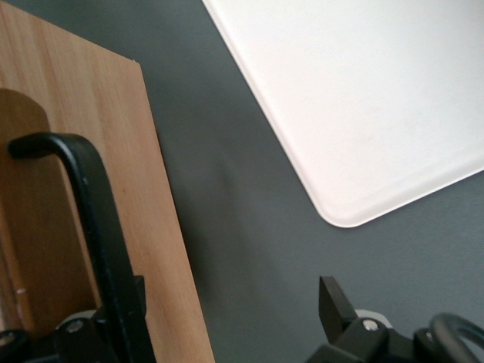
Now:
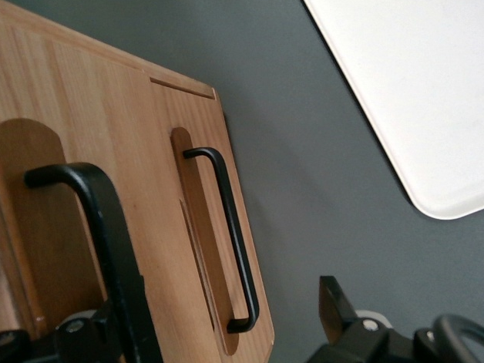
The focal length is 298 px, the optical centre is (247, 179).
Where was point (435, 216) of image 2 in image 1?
[338, 224]
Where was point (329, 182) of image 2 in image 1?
[247, 192]
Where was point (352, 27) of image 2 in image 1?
[261, 50]
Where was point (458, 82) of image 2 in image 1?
[352, 102]
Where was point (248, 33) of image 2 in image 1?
[173, 54]
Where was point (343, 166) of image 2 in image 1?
[258, 177]
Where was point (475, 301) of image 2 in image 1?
[376, 302]
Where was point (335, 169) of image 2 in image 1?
[251, 180]
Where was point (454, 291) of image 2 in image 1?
[358, 293]
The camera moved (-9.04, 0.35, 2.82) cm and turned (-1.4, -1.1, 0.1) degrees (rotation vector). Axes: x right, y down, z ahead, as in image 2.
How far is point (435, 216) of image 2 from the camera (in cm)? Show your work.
Match in image 1: (338, 224)
Lens distortion: small
With the camera's turn undone = (338, 224) rotated by (1.4, 1.1, -0.1) degrees = (344, 217)
Parallax in x = 344 − 435 = -91 px
Pixels from centre = 344 − 247 = 97 px
Depth = (focal length × move right − pixels from centre × move ahead) / parallax = (298 × (-9.04) − 97 × 2.82) / (-91) = (-2693.92 − 273.54) / (-91) = -2967.46 / (-91) = 32.6 cm
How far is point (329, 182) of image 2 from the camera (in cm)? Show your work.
Match in image 1: (247, 192)
Lens distortion: small
With the camera's turn undone = (247, 192) rotated by (1.4, 1.1, -0.1) degrees = (253, 185)
Parallax in x = 253 − 329 = -76 px
Pixels from centre = 253 − 247 = 6 px
Depth = (focal length × move right − pixels from centre × move ahead) / parallax = (298 × (-9.04) − 6 × 2.82) / (-76) = (-2693.92 − 16.92) / (-76) = -2710.84 / (-76) = 35.7 cm
